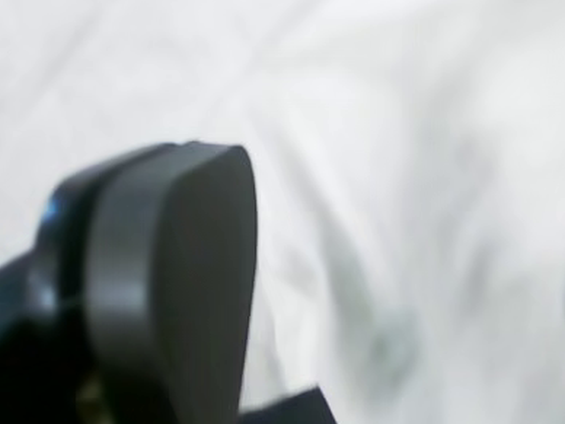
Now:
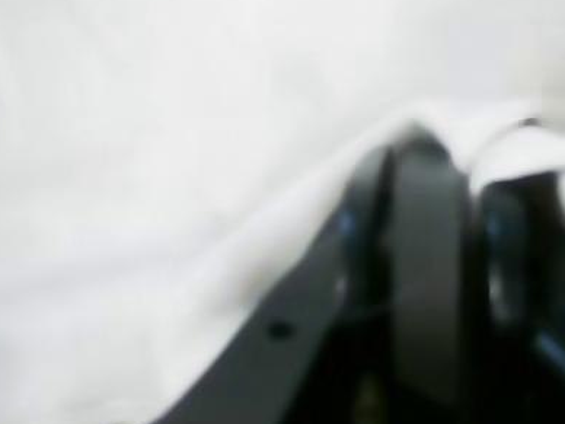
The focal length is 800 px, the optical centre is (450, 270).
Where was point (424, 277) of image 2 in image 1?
moved
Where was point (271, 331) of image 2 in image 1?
on the gripper
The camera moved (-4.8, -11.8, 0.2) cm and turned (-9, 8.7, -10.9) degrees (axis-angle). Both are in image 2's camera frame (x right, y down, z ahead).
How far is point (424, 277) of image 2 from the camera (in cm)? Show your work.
Same point in image 1: it moved, so can't triangulate
Depth by eye ≈ 9.3 cm
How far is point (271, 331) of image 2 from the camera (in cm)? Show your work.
Same point in image 1: it moves with the camera, so can't triangulate
Depth by eye ≈ 8.6 cm
